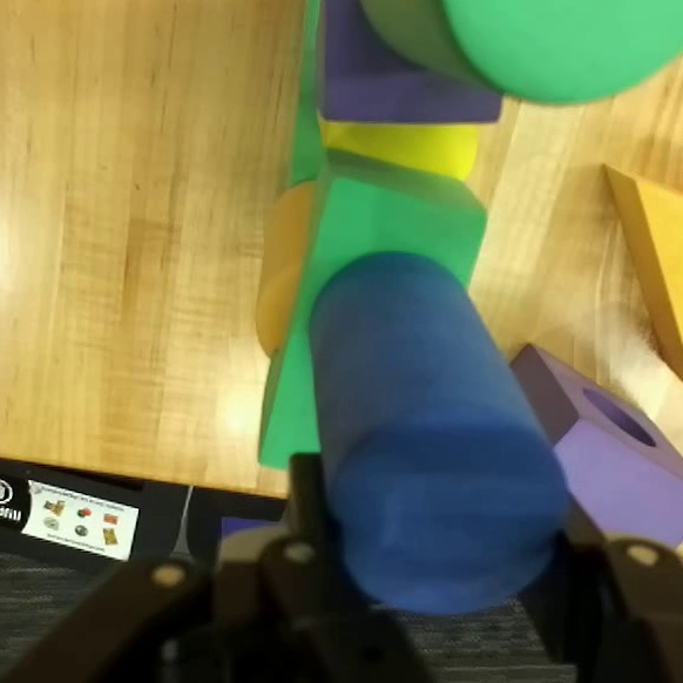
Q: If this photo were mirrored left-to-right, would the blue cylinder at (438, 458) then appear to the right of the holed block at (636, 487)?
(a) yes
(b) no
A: a
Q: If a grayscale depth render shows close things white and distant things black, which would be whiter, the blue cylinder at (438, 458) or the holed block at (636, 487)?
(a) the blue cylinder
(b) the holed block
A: a
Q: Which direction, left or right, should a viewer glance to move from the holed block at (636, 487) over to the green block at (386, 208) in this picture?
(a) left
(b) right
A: a
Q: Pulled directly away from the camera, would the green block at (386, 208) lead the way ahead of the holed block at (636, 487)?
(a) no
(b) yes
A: a
